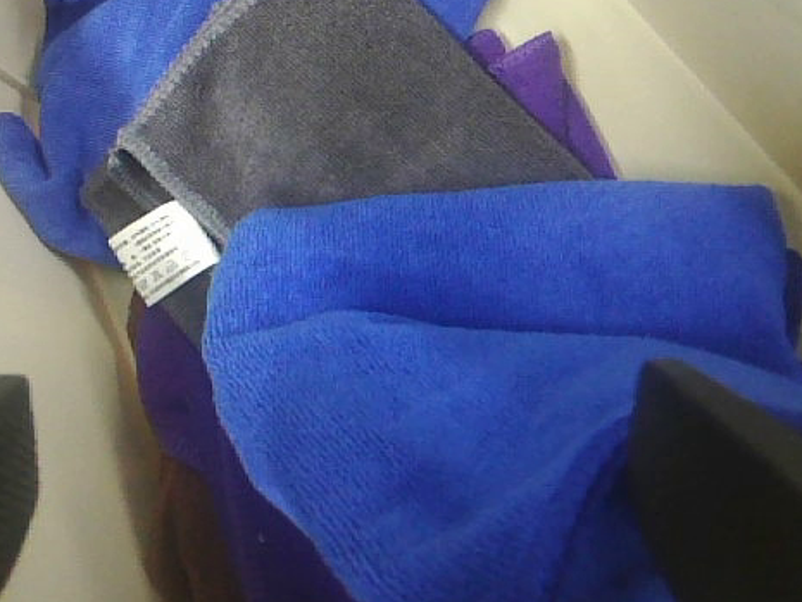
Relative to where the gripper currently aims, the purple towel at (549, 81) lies 72 millimetres right and 14 millimetres up.
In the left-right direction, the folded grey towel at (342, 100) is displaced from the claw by 8 millimetres right.
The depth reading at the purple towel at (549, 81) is 264 millimetres.
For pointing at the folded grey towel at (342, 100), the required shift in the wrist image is up.
